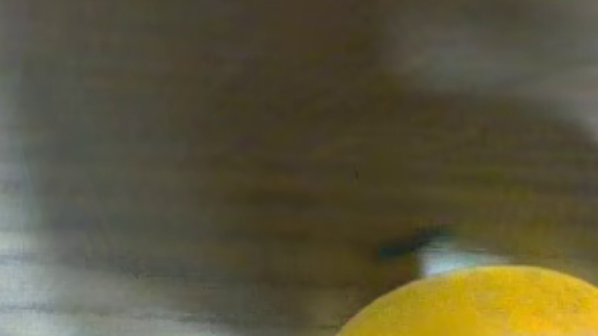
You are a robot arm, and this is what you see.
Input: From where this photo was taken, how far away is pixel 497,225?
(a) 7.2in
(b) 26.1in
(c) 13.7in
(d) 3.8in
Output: d
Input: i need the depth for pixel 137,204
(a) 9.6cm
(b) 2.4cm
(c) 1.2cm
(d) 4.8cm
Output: a
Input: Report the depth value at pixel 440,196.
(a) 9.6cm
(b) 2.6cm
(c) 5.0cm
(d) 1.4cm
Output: a
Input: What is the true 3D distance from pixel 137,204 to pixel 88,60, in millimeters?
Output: 21mm
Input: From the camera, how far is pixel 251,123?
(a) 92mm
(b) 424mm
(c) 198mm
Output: a
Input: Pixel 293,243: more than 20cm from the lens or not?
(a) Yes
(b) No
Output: b
